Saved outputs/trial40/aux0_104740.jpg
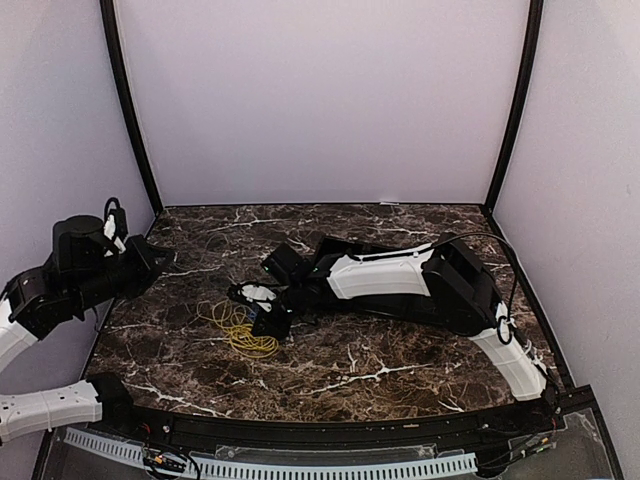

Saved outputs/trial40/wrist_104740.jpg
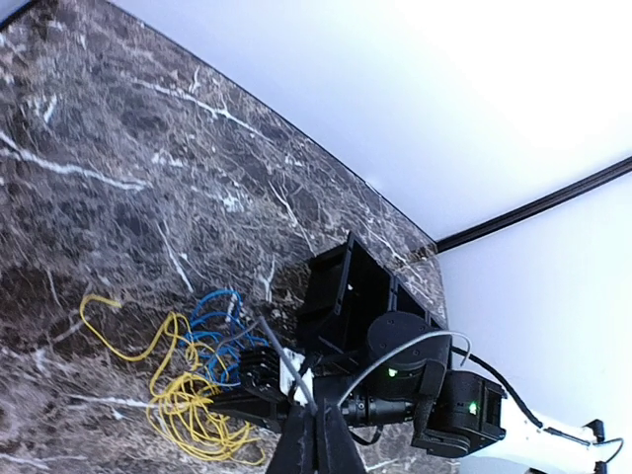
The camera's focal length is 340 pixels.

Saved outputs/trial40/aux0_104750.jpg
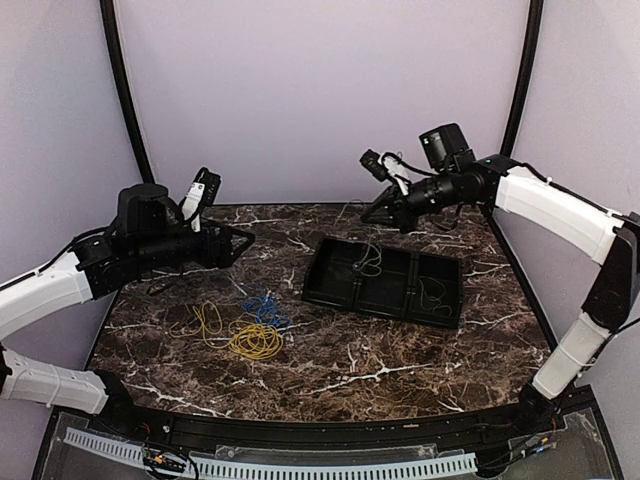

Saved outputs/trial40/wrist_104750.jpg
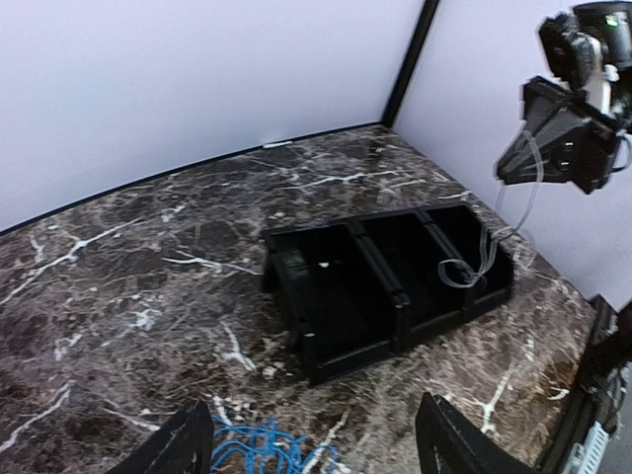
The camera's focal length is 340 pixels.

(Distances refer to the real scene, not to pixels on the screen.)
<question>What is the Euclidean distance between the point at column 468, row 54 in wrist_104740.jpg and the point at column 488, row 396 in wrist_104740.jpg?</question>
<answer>54.9 centimetres</answer>
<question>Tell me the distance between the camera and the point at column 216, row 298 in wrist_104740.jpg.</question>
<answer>37.9 centimetres</answer>
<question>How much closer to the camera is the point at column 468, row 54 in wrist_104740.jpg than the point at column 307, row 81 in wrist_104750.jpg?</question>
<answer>13.8 centimetres</answer>
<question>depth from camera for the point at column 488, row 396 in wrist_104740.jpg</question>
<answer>27.6 centimetres</answer>
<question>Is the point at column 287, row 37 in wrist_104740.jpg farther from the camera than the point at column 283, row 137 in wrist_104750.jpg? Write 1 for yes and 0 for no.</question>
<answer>0</answer>
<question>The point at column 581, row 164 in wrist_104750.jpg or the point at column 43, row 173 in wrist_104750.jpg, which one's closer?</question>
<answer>the point at column 581, row 164 in wrist_104750.jpg</answer>
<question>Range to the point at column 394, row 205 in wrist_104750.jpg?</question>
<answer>61.4 centimetres</answer>
